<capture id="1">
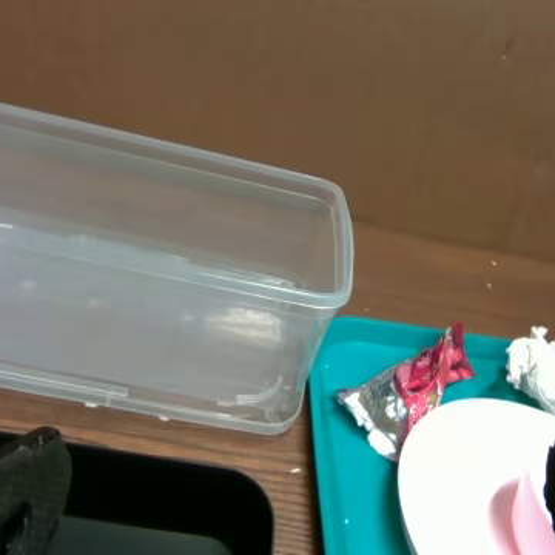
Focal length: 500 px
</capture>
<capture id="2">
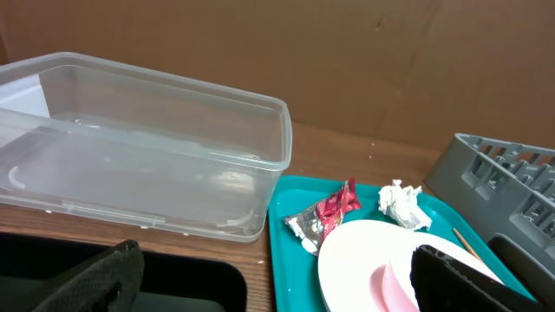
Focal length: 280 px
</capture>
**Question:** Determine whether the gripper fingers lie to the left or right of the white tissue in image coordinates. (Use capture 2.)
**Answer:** Left.

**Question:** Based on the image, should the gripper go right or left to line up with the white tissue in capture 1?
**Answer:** Right.

